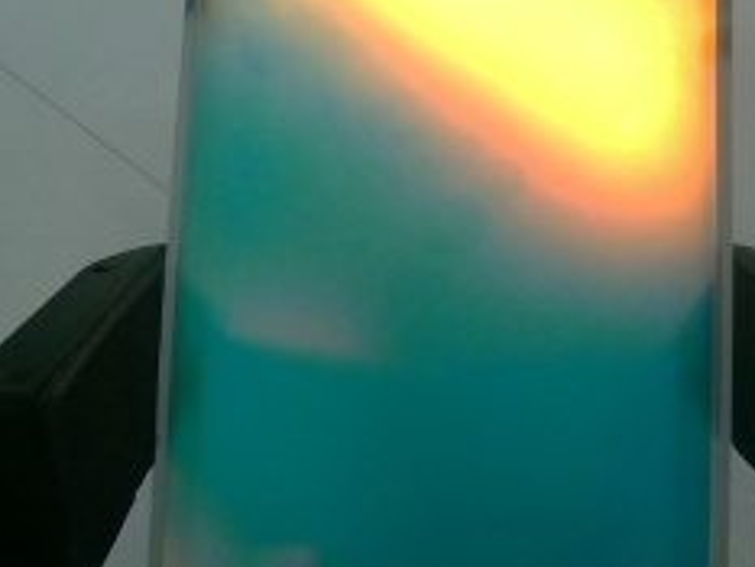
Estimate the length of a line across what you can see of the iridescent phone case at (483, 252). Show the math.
Physical span: about 6.4 cm
Endpoints: (173, 252), (720, 252)
Apparent span = 720 - 173 = 547 px
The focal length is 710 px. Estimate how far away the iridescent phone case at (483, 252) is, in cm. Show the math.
Depth = focal length * physical span / apparent span = 710 * 6.4 / 547 = 8.3 cm
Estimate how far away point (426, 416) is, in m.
0.080
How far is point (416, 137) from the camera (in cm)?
8.4
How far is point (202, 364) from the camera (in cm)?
8.2
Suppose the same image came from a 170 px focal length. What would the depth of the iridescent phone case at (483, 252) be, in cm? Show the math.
Depth = focal length * physical span / apparent span = 170 * 6.4 / 547 = 2.0 cm
